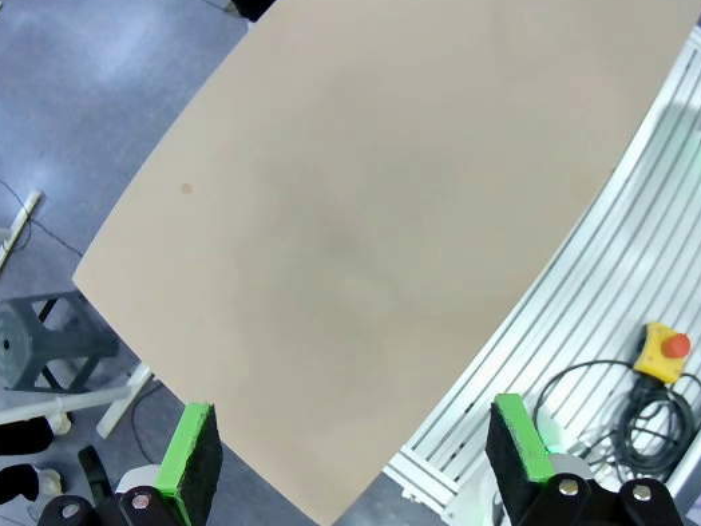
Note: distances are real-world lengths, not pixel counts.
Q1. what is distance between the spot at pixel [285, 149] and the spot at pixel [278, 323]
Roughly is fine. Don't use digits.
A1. Twenty-six centimetres.

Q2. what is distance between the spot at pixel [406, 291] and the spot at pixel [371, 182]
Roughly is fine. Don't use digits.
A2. Sixteen centimetres.

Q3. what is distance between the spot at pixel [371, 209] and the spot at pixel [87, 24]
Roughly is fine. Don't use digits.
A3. Two hundred nineteen centimetres.

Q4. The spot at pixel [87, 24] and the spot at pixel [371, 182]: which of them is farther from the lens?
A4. The spot at pixel [87, 24].

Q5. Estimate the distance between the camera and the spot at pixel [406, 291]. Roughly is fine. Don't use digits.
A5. Sixty-five centimetres.

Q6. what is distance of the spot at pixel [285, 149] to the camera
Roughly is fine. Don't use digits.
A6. Seventy-one centimetres.

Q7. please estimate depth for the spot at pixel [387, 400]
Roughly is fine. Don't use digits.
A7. Sixty-three centimetres.

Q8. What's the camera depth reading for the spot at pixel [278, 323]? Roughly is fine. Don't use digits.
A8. Sixty-eight centimetres.

